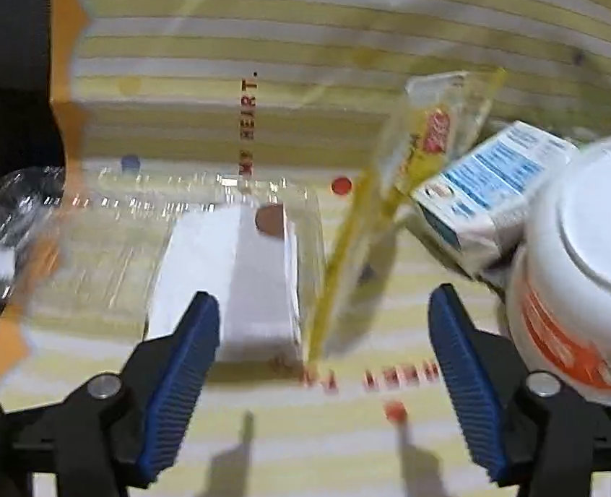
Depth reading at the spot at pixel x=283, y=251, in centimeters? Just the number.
24.3
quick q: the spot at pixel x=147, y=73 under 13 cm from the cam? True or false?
false
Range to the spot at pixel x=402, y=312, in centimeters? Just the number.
24.0
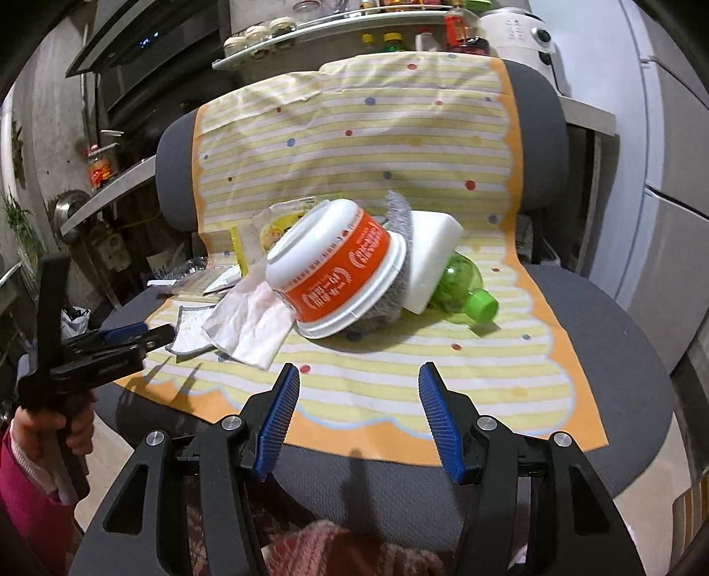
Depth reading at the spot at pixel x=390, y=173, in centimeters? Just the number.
36.1
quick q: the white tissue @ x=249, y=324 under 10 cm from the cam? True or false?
false
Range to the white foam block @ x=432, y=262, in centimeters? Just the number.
25.5
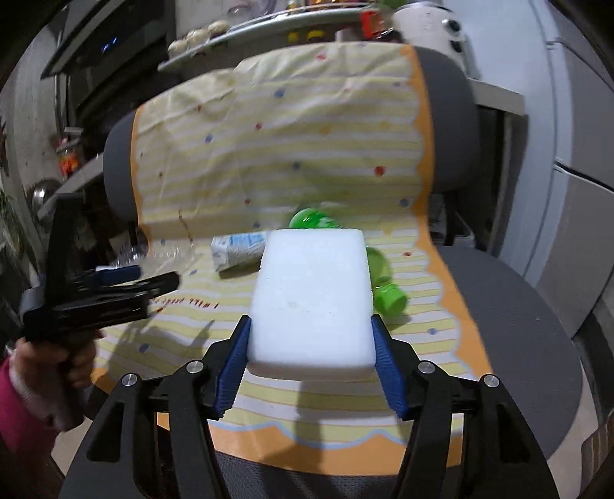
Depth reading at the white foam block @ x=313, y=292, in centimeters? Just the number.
12.1
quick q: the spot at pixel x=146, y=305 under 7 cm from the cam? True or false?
false
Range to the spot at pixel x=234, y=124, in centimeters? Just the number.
31.4
